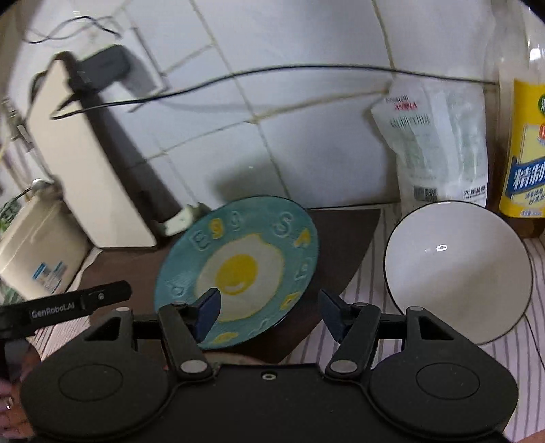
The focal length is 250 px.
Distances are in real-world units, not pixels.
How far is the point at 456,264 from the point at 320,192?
0.603ft

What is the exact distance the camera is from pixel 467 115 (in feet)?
0.52

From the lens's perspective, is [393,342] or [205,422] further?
[393,342]

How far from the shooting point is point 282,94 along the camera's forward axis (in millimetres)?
226

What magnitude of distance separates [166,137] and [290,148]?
170 millimetres

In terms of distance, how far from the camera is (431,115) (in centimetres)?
17.1

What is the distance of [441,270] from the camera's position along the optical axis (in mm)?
181

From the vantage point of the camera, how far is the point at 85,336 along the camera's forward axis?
0.06 metres

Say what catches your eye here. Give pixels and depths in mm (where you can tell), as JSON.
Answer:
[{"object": "white pouch", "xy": [433, 150], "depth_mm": 180}, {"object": "white bowl", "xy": [456, 272], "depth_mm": 178}, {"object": "yellow-labelled bottle", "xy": [525, 136]}]

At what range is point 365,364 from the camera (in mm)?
57

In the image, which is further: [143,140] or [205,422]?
[143,140]

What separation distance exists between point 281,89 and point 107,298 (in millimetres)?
258

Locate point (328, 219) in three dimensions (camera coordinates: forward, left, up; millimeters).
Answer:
(297, -70, 17)

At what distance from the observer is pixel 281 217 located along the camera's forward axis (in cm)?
30.4

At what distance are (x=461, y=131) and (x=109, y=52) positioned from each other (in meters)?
0.37

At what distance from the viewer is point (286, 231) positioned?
0.962 feet

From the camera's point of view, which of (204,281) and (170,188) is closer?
(204,281)

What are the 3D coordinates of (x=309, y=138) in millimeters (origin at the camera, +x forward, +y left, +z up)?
(257, -42, 104)
